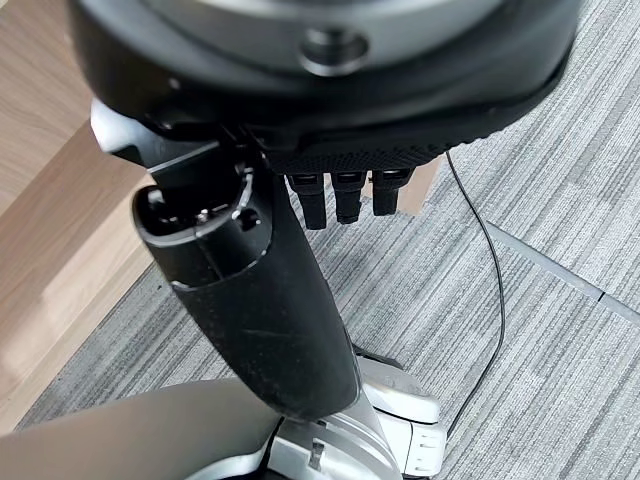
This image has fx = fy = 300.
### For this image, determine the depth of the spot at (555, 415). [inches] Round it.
19 inches

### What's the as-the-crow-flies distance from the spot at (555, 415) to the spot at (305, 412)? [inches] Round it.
23 inches

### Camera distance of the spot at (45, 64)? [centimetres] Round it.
52 centimetres

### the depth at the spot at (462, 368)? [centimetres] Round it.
51 centimetres

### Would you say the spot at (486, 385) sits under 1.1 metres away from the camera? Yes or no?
yes

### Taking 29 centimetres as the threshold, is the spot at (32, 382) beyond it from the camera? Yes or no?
yes

